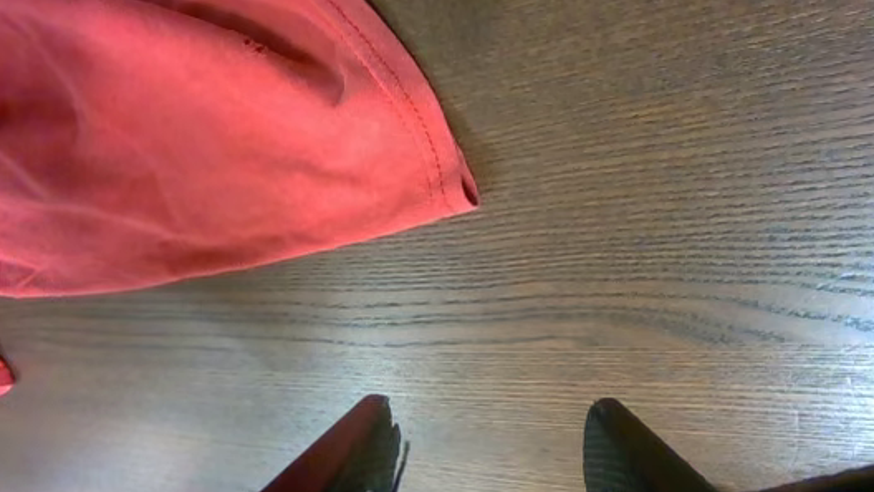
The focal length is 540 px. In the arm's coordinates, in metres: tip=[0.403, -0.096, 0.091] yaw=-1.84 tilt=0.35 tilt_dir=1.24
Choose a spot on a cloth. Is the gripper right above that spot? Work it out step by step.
Cloth: at (207, 136)
Where the gripper would land: (592, 219)
Error right in the image ≈ -0.160 m
Error up in the image ≈ 0.016 m
Image right, in the arm's axes = (cos(yaw), sin(yaw)) = (cos(-1.84), sin(-1.84)) = (-0.266, -0.964)
Image up, in the arm's axes = (-sin(yaw), cos(yaw)) = (0.964, -0.266)
Move = error right × image right + error up × image up = -0.160 × (-0.266, -0.964) + 0.016 × (0.964, -0.266) = (0.058, 0.150) m
New position = tip + move = (0.403, -0.096) + (0.058, 0.150) = (0.461, 0.054) m
Distance to move = √(0.058² + 0.150²) = 0.161 m
Lined up (within 0.02 m)? 0.161 ≥ 0.02, so no
